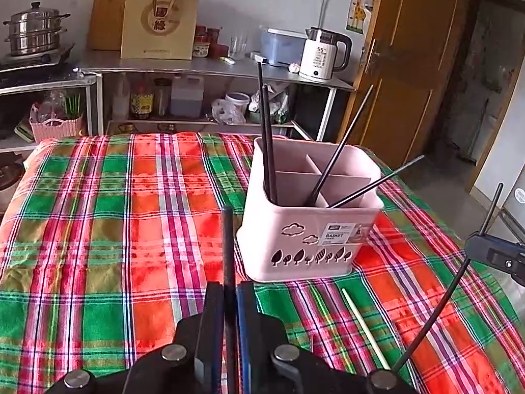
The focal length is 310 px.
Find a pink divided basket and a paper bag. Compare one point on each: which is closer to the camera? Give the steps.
Pink divided basket: pixel (287, 240), depth ≈ 33.6 cm
Paper bag: pixel (160, 17), depth ≈ 109.2 cm
Compare the depths: 33.6 < 109.2
Closer to the camera: pink divided basket
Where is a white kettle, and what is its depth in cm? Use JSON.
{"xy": [319, 66], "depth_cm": 121.3}
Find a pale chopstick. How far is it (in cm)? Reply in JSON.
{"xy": [367, 333], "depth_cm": 31.8}
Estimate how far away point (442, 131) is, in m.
2.945
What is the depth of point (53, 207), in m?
0.402
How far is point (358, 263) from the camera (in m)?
0.409
